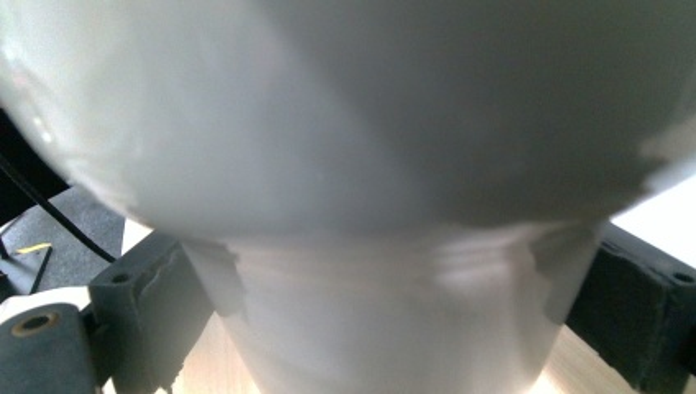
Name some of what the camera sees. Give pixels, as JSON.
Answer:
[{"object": "tumbler", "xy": [386, 320]}]

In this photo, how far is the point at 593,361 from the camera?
0.157 m

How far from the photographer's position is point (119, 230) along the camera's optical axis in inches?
56.25

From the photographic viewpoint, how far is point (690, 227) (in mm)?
197

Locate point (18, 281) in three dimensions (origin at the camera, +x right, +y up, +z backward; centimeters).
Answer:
(-117.4, -30.4, -126.7)

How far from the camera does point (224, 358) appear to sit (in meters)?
0.176

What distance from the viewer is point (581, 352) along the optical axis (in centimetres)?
16.1

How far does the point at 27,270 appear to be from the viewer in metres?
1.310

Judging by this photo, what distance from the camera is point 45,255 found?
136.9 cm

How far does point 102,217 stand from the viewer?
1.520 meters
